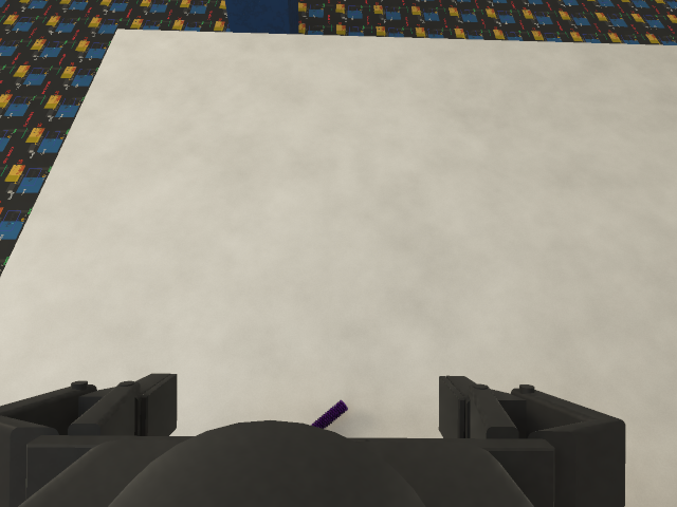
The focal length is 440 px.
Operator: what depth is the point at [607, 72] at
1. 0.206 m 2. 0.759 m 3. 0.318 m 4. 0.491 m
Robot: 4
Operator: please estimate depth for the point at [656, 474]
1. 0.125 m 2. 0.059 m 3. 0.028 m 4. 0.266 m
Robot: 4
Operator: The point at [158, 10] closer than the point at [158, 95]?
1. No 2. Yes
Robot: 1
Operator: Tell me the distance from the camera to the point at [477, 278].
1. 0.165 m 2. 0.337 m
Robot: 2
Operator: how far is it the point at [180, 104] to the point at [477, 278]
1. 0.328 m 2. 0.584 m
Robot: 1
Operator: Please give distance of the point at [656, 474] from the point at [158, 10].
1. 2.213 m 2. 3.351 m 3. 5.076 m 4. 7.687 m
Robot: 1
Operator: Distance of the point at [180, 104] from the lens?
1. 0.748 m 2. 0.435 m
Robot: 2
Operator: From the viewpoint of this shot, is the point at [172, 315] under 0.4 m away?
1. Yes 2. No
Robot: 1
